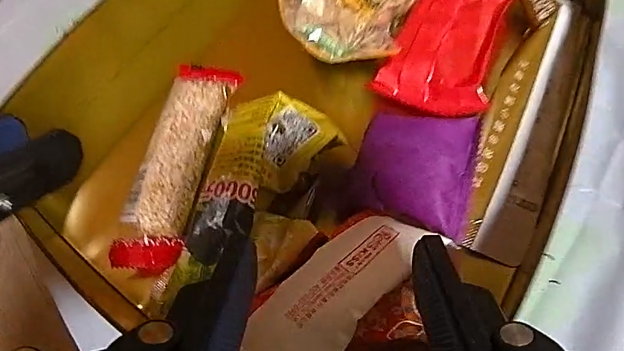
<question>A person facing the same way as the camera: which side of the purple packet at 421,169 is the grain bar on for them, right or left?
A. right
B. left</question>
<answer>B. left</answer>
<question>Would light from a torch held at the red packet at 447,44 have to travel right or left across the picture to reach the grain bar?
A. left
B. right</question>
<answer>A. left</answer>
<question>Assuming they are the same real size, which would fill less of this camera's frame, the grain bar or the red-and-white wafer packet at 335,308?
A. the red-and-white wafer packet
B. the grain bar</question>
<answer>B. the grain bar</answer>
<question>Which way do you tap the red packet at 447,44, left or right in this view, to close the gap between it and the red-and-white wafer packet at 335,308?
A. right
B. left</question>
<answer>B. left</answer>
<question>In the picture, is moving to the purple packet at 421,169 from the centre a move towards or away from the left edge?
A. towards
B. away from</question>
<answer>B. away from</answer>
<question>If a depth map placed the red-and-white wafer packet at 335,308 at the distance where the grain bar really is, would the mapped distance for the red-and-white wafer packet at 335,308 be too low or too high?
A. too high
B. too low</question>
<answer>A. too high</answer>
